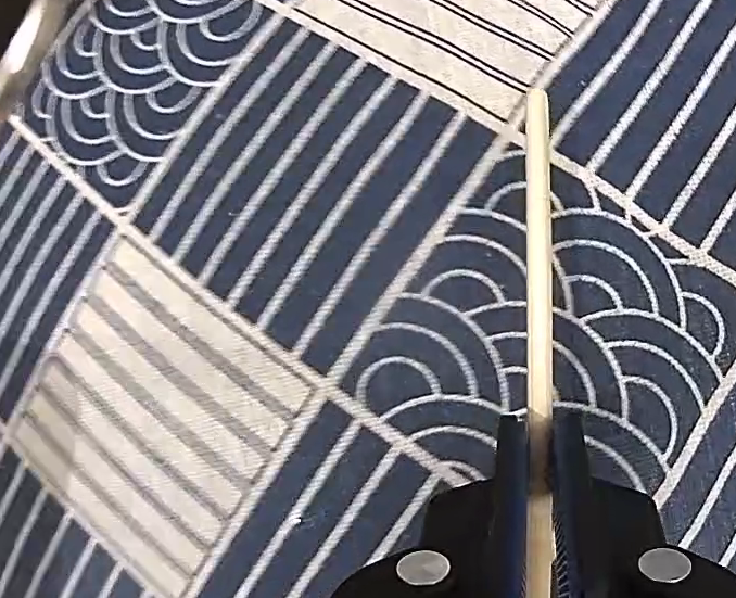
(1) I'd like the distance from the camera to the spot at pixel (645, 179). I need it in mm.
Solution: Approximately 145 millimetres.
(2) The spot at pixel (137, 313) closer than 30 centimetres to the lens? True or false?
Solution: True.
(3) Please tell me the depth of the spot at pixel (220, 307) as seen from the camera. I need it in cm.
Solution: Approximately 16.9 centimetres.
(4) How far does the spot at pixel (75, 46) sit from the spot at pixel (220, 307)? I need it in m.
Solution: Approximately 0.113 metres.
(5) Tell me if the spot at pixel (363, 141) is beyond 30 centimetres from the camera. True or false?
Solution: False.
